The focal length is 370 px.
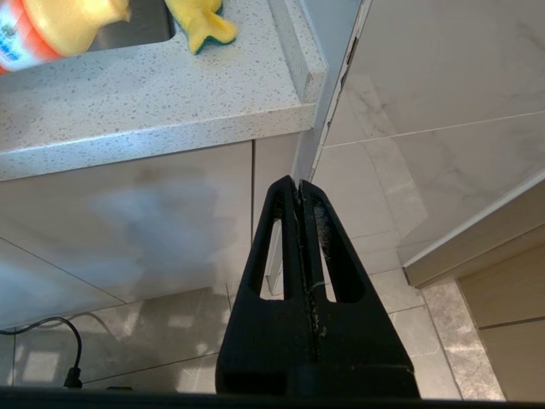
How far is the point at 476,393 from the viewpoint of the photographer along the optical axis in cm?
102.4

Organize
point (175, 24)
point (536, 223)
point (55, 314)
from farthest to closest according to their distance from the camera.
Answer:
point (55, 314) → point (536, 223) → point (175, 24)

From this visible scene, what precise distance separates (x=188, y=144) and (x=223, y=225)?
28.4 centimetres

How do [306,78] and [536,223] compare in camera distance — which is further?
[536,223]

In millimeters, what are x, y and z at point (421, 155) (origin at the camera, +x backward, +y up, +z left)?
(-440, 58, -177)

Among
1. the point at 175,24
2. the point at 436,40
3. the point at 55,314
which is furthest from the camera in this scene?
the point at 55,314

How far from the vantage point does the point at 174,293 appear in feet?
3.341

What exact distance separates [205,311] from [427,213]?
64.7cm

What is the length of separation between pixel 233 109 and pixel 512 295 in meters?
0.950

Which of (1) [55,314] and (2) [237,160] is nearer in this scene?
(2) [237,160]

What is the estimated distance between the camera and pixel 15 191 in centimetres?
37.3

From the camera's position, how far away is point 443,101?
34.2 centimetres

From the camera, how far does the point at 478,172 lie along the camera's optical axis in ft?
1.740

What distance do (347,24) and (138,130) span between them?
18.1 cm

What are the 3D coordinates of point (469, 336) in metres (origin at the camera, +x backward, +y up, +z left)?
(-1.075, -0.385, -0.573)

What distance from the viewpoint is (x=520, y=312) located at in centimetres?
93.8

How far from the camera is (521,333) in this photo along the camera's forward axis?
3.138 feet

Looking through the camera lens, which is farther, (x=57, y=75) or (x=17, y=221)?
(x=17, y=221)

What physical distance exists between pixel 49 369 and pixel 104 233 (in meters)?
0.673

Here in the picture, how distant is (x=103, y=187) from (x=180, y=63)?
0.171 metres

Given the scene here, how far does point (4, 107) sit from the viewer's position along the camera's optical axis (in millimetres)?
303

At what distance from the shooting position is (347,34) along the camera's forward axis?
0.800 feet

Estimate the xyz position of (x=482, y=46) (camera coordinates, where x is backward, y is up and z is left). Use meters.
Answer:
(-0.281, 0.121, -0.160)
